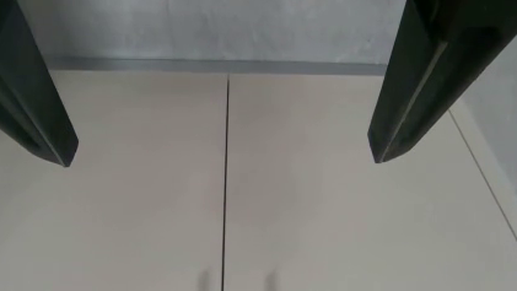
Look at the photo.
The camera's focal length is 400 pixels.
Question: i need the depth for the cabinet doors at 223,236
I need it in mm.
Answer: 527 millimeters.

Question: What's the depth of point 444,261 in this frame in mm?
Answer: 518 millimeters.

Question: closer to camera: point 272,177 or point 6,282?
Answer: Point 6,282.

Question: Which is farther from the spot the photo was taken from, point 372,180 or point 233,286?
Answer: Point 372,180.

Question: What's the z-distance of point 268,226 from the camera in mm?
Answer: 537 millimeters.

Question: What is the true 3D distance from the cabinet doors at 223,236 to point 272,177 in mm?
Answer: 118 millimeters.

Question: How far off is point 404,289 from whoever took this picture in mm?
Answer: 490 millimeters.

